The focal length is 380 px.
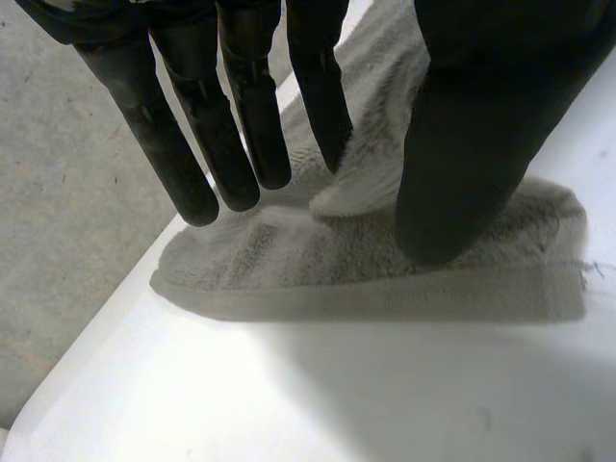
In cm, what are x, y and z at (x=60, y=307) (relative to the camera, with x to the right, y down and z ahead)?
(-35.8, 10.6, 53.9)

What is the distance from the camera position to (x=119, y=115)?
0.557 meters

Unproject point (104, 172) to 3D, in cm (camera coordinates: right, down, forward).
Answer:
(-30.1, -9.0, 55.2)

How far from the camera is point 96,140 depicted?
0.543m

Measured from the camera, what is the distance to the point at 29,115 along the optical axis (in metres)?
0.501

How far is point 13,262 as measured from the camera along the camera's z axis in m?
0.507

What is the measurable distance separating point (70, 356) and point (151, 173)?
0.286 metres

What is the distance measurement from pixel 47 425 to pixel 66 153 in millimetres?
350

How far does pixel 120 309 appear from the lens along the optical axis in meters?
0.505

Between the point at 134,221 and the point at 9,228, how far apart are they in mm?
154

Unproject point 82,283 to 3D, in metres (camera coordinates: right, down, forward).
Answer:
(-0.332, 0.072, 0.550)

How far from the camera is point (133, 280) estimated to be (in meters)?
0.546

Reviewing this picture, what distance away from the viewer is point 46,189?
517mm

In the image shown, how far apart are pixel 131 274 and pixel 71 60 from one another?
0.314m

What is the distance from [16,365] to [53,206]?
0.226m

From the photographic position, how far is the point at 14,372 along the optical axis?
519 millimetres

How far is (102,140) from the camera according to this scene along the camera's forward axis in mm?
548

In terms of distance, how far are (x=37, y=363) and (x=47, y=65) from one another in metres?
0.413
